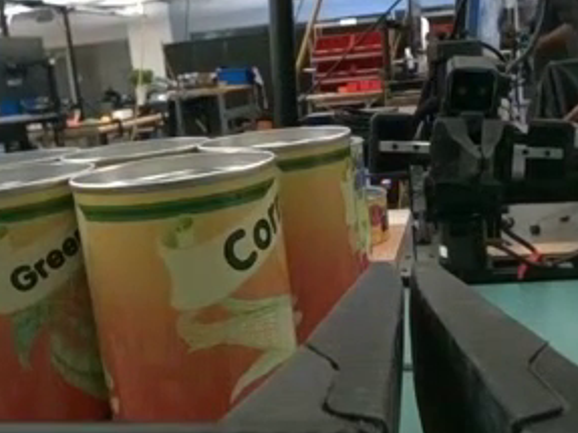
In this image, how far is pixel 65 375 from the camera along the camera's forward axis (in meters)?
0.22

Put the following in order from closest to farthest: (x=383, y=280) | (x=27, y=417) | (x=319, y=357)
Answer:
(x=319, y=357), (x=383, y=280), (x=27, y=417)

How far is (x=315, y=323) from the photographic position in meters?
0.27

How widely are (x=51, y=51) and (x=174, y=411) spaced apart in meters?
5.59

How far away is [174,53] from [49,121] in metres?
1.27

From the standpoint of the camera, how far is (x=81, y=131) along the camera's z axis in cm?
472.7

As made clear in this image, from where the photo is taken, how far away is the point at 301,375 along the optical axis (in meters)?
0.07

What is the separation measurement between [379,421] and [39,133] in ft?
15.54

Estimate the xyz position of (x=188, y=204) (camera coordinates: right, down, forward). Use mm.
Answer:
(-28, -4, 191)

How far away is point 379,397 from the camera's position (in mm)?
63

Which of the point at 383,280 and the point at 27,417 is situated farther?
the point at 27,417

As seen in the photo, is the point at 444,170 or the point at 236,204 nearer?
the point at 236,204

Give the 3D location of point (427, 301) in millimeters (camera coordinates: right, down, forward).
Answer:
(19, 12, 90)

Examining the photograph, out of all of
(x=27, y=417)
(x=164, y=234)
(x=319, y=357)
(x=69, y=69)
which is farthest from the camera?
(x=69, y=69)

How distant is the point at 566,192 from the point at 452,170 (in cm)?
59.9

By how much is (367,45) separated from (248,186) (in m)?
4.09

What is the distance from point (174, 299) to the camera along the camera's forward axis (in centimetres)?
19.6

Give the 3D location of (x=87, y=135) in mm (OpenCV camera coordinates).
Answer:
(-1433, -586, 4795)

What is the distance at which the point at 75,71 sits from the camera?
4.98 m

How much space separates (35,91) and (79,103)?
718 mm

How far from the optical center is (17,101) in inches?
165.70

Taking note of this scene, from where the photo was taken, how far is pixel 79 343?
0.22 metres

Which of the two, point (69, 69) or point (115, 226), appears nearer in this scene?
point (115, 226)
